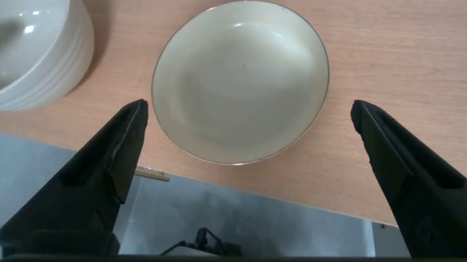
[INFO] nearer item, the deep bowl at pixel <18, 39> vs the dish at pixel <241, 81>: the dish
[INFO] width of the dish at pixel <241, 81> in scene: 14.7 cm
